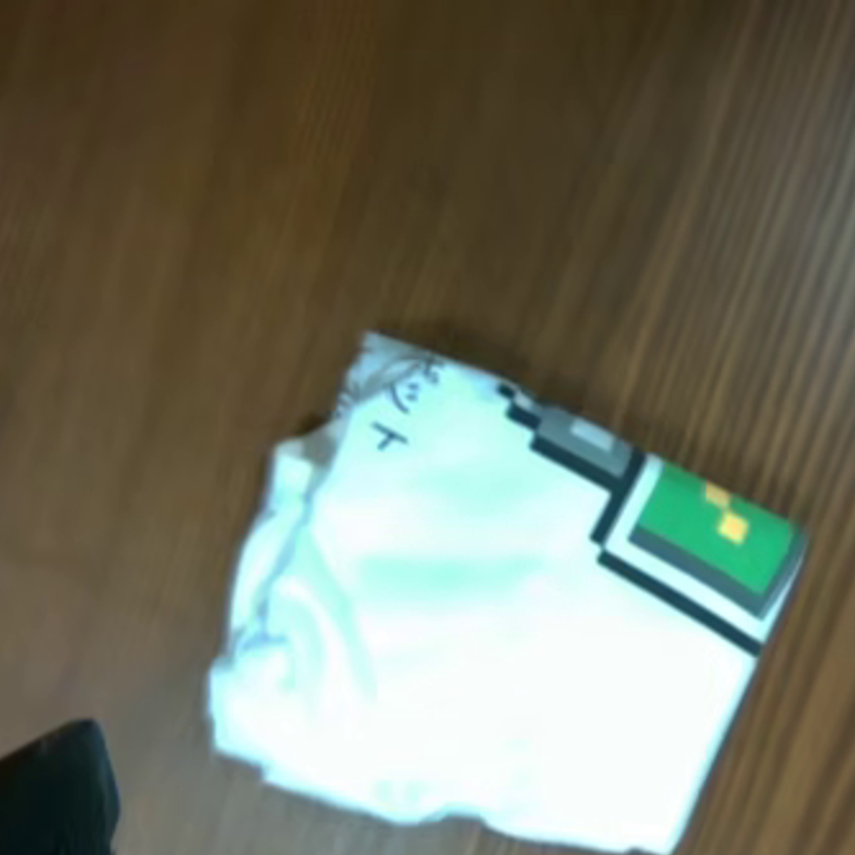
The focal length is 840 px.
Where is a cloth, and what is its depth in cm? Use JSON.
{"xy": [509, 591], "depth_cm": 28.6}
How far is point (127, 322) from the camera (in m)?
0.312
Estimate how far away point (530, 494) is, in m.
0.286
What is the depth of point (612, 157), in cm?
30.5
